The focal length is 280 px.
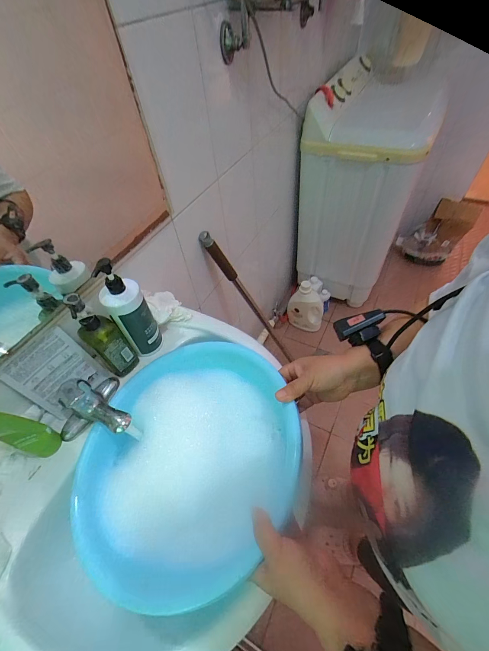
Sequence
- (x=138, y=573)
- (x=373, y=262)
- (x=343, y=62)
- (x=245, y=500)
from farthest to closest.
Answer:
(x=373, y=262) > (x=343, y=62) > (x=245, y=500) > (x=138, y=573)

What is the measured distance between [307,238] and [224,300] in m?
0.506

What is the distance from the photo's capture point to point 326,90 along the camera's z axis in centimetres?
95.5

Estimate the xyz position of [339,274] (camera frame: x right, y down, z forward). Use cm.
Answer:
(51.2, -27.6, 151.0)

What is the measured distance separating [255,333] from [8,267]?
918mm

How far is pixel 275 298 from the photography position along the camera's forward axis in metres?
1.597

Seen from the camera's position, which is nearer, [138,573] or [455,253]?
[138,573]

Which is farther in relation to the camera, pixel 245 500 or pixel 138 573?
pixel 245 500

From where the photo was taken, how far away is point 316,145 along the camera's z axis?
104.2 centimetres

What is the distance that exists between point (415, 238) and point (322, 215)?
0.788m

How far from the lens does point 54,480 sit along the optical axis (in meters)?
0.445

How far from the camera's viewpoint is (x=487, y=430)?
0.594 ft

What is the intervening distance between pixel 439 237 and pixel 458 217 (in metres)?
0.126

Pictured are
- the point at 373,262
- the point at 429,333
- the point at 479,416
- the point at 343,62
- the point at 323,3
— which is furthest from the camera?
the point at 373,262

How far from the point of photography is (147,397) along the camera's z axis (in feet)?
1.701

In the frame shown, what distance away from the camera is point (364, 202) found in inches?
43.49

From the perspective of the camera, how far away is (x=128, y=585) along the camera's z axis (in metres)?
0.350

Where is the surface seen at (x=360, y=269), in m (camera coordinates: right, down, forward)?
(0.589, -0.283, 1.427)

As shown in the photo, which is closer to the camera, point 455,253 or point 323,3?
point 323,3

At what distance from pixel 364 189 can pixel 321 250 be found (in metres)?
0.360

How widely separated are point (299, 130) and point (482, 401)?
3.521 feet

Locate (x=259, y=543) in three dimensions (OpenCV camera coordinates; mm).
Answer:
(16, 231, 296)

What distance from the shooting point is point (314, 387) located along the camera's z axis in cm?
39.3
